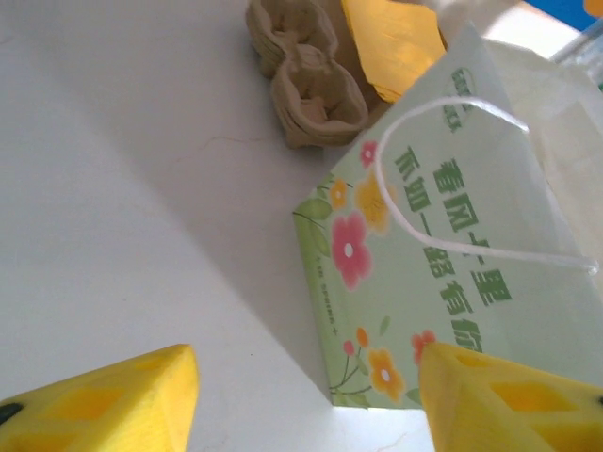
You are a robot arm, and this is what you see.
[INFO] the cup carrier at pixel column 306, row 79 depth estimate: 44cm
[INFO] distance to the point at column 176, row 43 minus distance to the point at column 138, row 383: 37cm
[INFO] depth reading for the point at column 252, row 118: 45cm
